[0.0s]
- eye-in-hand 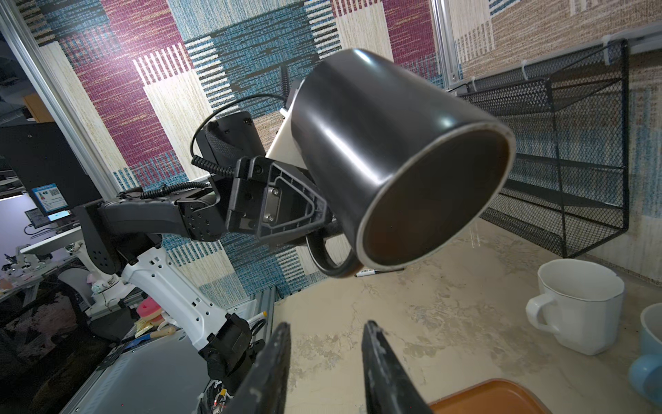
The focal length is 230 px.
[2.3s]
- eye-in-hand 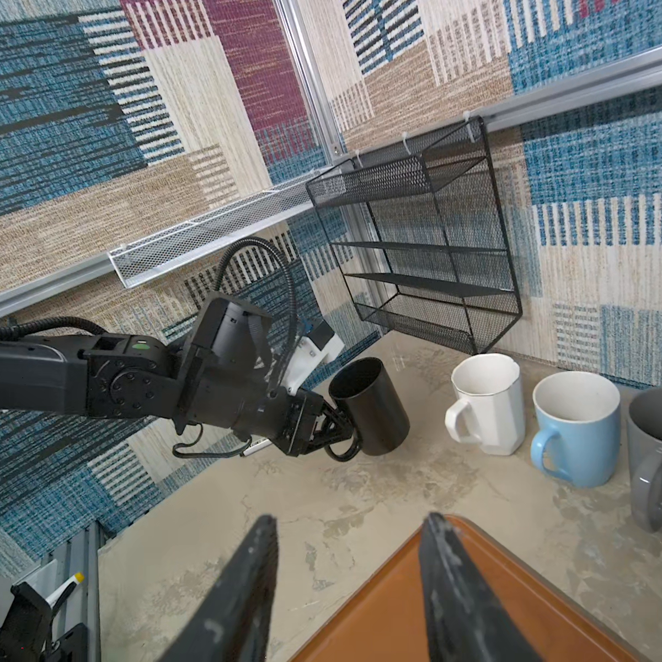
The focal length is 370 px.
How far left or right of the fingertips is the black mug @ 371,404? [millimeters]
32 mm right.

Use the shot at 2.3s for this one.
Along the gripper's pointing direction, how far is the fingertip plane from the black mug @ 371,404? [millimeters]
317 mm.

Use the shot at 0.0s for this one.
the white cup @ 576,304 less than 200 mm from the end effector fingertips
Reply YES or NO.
NO.

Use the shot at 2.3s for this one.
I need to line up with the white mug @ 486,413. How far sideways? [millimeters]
173 mm right.

